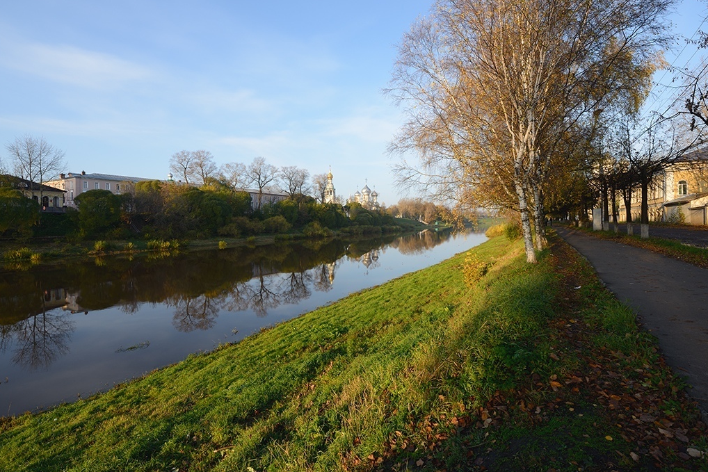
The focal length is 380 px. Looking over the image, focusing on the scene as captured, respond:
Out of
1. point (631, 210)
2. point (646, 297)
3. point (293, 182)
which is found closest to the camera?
point (646, 297)

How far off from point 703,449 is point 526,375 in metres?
1.72

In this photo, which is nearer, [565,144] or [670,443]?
[670,443]

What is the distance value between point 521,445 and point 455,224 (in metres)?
12.4

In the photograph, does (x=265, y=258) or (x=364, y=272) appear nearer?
(x=364, y=272)

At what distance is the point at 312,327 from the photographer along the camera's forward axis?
12.0 metres

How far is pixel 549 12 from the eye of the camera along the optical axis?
1079 centimetres

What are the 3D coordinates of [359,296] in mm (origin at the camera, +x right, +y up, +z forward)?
(308, -2723, 17111)

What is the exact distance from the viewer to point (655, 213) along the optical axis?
4543cm

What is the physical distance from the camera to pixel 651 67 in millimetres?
12611

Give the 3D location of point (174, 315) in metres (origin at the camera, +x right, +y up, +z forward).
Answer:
(-7.86, -3.51, 17.15)

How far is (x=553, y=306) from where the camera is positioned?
7.08 meters

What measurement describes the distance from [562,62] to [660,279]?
7.28 metres

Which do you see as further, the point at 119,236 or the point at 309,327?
the point at 119,236

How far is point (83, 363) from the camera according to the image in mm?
12147

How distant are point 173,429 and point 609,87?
15381mm

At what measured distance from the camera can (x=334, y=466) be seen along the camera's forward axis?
13.2 feet

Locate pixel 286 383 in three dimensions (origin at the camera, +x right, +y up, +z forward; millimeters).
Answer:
(-1360, -3001, 7855)

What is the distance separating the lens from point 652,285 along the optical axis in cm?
887

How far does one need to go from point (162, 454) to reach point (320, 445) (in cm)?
282

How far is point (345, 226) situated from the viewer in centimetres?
7774

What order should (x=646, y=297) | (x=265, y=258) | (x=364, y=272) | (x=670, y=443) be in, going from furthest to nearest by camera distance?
1. (x=265, y=258)
2. (x=364, y=272)
3. (x=646, y=297)
4. (x=670, y=443)

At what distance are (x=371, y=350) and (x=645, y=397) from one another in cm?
565
